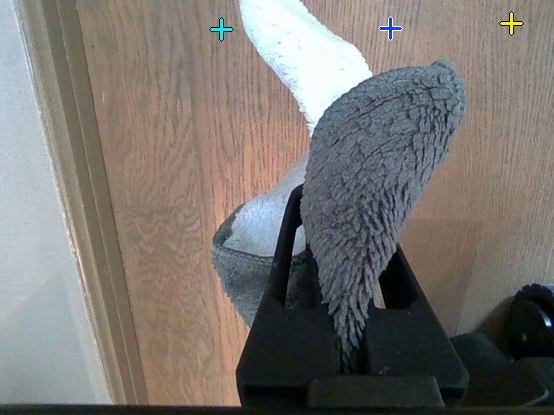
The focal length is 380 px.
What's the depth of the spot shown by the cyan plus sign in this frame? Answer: 43cm
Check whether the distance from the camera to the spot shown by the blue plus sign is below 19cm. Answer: no
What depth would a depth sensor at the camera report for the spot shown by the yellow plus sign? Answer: 40cm
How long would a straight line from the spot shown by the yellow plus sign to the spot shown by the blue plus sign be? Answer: 13cm
